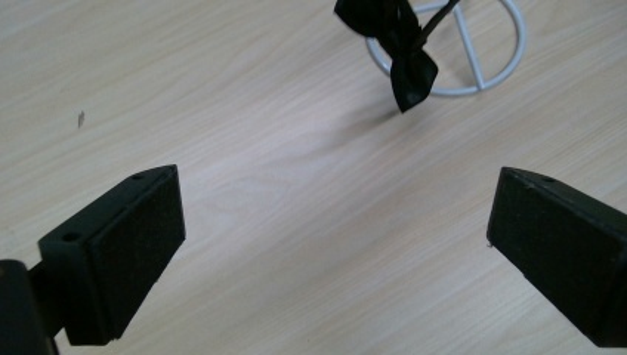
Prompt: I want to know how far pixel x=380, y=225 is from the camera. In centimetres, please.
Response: Around 23.8 cm.

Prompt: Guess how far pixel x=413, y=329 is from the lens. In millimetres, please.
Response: Close to 215 mm.

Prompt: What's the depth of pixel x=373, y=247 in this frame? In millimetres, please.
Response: Maybe 233 mm.

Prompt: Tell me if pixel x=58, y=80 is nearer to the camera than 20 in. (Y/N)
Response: Y.

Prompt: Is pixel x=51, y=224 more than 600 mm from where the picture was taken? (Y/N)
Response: N.

